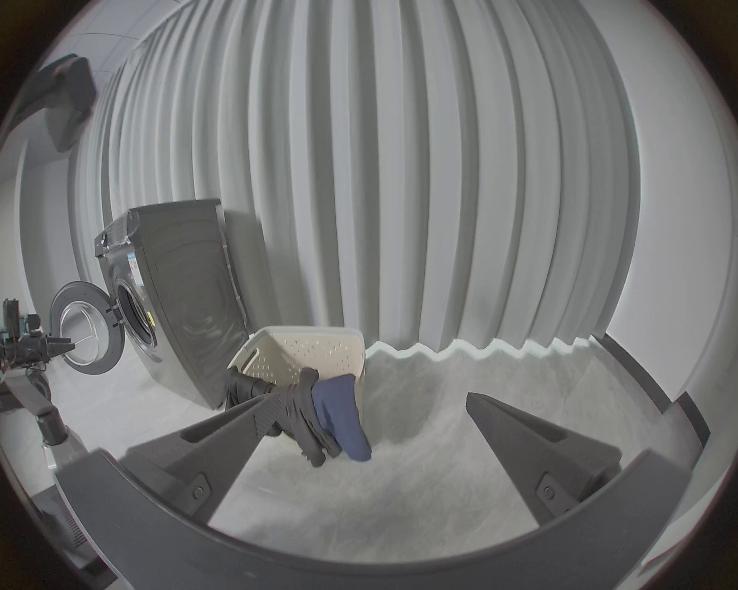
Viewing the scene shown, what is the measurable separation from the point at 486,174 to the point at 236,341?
136.2 centimetres

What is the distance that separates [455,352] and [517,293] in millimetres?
451

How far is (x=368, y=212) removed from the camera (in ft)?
2.595

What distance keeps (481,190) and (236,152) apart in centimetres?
113.9

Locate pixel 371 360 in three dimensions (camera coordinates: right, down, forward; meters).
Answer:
(0.010, 0.344, 1.011)

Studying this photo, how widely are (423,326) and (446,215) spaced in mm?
552

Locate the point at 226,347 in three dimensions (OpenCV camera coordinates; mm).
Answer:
(-649, 239, 779)

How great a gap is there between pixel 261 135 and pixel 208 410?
1239mm

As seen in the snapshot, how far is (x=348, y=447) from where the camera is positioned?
40.4cm

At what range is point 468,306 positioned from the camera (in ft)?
3.124

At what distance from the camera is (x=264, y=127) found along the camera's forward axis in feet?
2.114

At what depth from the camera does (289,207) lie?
2.797 feet

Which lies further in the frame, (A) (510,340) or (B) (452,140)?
(A) (510,340)

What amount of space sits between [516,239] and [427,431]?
886mm

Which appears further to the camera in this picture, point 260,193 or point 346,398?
point 260,193

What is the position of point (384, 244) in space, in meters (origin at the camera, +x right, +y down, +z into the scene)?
(0.067, -0.224, 0.870)

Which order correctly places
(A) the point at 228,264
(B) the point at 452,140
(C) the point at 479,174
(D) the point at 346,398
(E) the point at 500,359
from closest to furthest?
(D) the point at 346,398 < (B) the point at 452,140 < (C) the point at 479,174 < (A) the point at 228,264 < (E) the point at 500,359

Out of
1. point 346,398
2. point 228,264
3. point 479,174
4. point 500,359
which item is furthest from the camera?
point 500,359

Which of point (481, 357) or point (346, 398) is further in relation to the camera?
point (481, 357)

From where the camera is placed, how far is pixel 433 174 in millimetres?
726

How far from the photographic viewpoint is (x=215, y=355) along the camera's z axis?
70.8 centimetres

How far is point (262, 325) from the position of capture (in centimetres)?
106.8

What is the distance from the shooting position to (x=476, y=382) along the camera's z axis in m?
0.819
